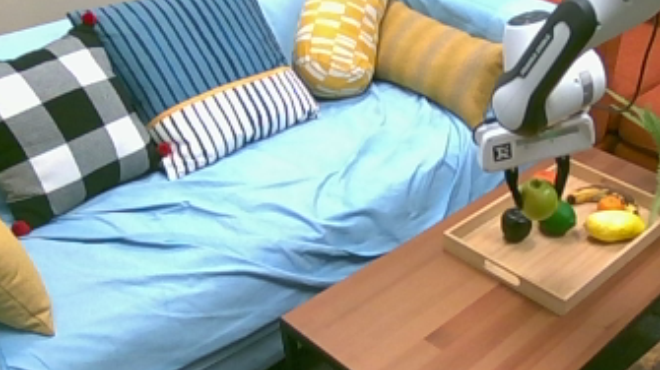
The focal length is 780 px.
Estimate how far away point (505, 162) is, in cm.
130.6
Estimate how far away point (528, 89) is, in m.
1.070
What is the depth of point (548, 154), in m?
1.316
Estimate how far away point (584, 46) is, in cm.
98.3
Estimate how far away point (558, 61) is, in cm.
101.1
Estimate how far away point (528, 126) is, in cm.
110.5
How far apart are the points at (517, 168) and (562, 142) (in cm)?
8.6
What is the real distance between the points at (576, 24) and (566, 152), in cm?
37.9
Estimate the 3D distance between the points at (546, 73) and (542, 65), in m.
0.012
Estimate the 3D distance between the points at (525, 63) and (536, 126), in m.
0.094
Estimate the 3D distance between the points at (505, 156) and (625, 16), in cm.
39.0
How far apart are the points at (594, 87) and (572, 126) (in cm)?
16.6
